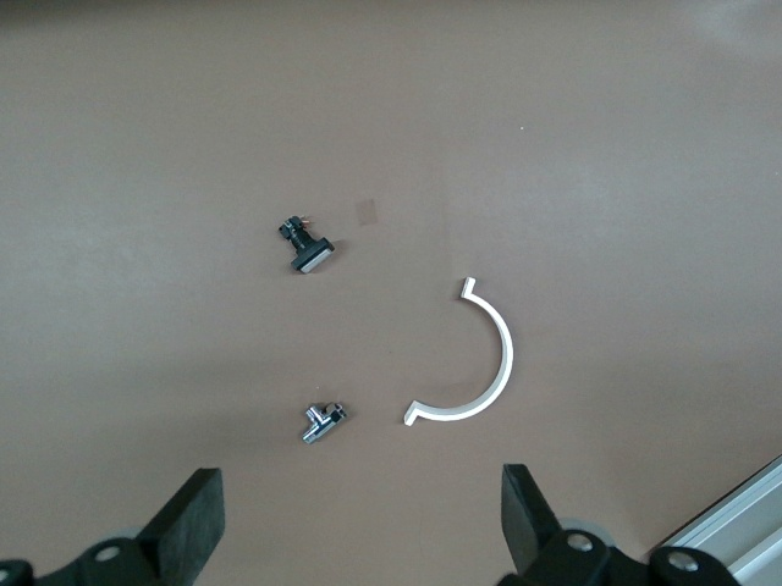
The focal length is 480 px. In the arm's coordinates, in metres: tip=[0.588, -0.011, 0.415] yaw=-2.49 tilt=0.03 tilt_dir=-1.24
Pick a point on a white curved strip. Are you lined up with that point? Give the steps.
White curved strip: pixel (417, 409)
Going straight down, the gripper lands at: (384, 327)
Error right in the image ≈ 0.038 m
Error up in the image ≈ -0.101 m
Image right, in the arm's axes = (cos(yaw), sin(yaw)) = (cos(-2.49), sin(-2.49)) = (-0.795, -0.606)
Image up, in the arm's axes = (-sin(yaw), cos(yaw)) = (0.606, -0.795)
Move = error right × image right + error up × image up = 0.038 × (-0.795, -0.606) + (-0.101) × (0.606, -0.795) = (-0.091, 0.057) m
Target = tip + move = (0.588, -0.011) + (-0.091, 0.057) = (0.497, 0.046) m
Distance to move = √((-0.091)² + 0.057²) = 0.107 m
Lined up (within 0.02 m)? 0.107 ≥ 0.02, so no
